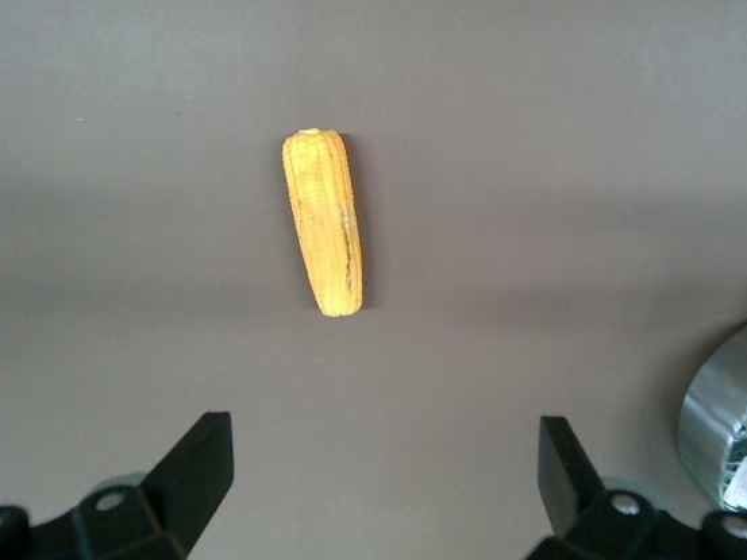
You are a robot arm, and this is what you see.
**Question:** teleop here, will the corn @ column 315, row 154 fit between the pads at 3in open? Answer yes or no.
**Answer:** Yes.

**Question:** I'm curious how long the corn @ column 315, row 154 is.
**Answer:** Approx. 6in.

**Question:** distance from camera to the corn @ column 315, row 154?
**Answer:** Approx. 16in.

